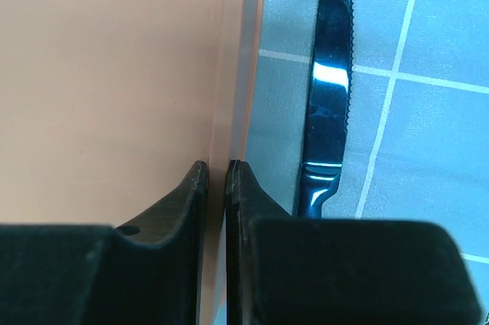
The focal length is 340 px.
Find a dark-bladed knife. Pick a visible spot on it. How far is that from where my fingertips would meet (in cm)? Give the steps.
Where the fingertips would meet: pixel (220, 167), depth ~ 14.9 cm
Dark-bladed knife: pixel (330, 76), depth ~ 15.4 cm
Ahead = object depth - fingertip depth = 15.4 - 14.9 = 0.5 cm
Right of the fingertips ~ 5.1 cm
Down from the fingertips ~ -4.1 cm
Straight-line distance = sqrt(ahead**2 + right**2 + down**2) = sqrt(0.5**2 + 5.1**2 + (-4.1)**2) = 6.6 cm
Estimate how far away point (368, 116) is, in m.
0.158
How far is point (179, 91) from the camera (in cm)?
14.3
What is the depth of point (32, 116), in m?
0.152
